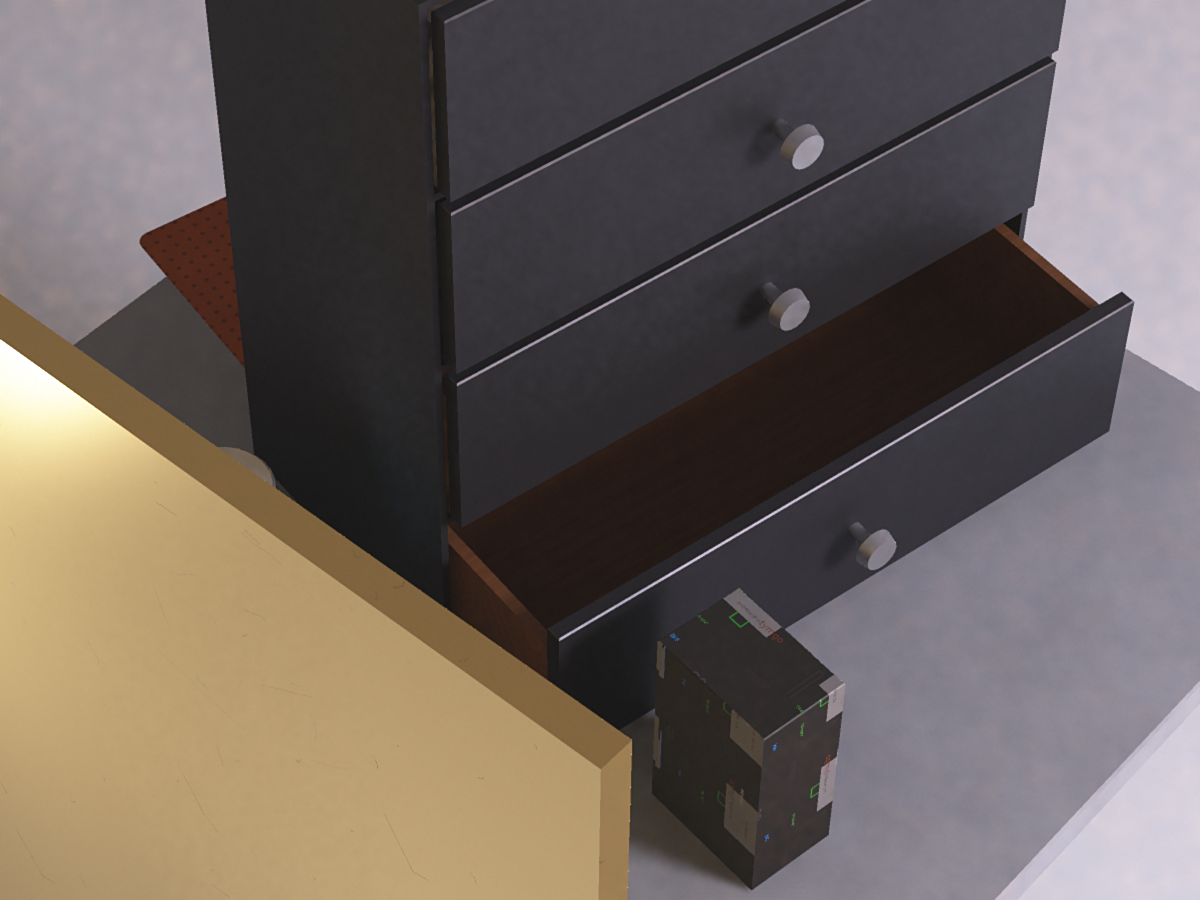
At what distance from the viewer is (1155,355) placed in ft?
10.208

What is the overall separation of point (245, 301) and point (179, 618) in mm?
547

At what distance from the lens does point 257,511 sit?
1.407 metres

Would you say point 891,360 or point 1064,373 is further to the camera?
point 891,360

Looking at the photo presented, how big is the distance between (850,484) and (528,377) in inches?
9.42

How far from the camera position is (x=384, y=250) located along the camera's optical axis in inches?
71.35

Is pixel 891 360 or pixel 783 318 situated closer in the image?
pixel 783 318

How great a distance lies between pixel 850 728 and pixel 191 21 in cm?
165.8

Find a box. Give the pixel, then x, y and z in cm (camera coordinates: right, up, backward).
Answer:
(745, 737), at (8.4, -16.6, -183.4)

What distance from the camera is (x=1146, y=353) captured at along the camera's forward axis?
10.214ft

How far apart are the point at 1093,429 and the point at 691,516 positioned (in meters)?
0.283

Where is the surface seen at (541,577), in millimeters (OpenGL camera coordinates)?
(-38, -84, -2084)

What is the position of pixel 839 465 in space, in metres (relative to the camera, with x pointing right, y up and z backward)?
(0.149, -0.010, -1.982)

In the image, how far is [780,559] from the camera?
1997 millimetres

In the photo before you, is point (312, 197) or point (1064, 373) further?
point (1064, 373)

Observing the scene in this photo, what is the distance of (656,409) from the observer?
198.8 centimetres

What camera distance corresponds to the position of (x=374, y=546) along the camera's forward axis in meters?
2.051

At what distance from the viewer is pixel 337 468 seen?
6.696 feet
